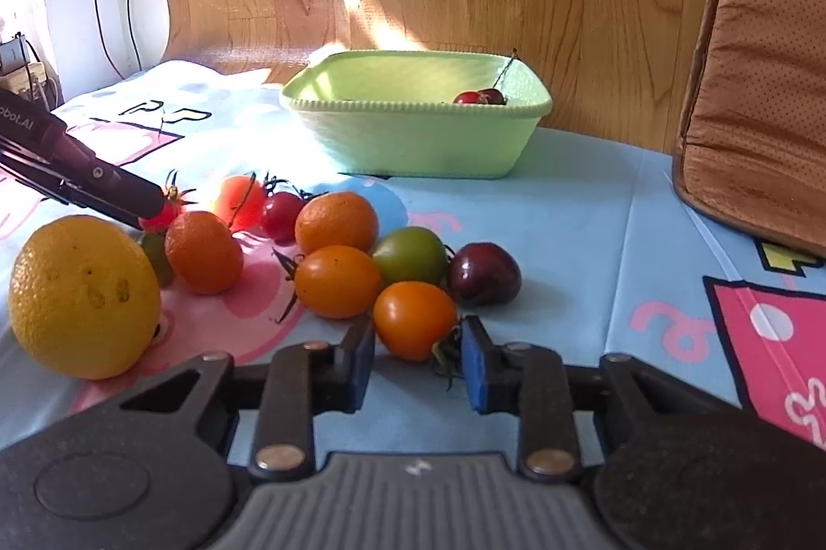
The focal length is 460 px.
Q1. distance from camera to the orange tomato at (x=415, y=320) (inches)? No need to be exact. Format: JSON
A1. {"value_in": 6}

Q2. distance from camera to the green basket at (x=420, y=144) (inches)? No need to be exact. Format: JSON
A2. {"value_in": 11}

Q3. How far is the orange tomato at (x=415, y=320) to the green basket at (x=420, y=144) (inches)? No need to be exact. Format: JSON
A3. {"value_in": 6}

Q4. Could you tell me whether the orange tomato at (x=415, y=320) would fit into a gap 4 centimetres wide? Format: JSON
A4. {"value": true}

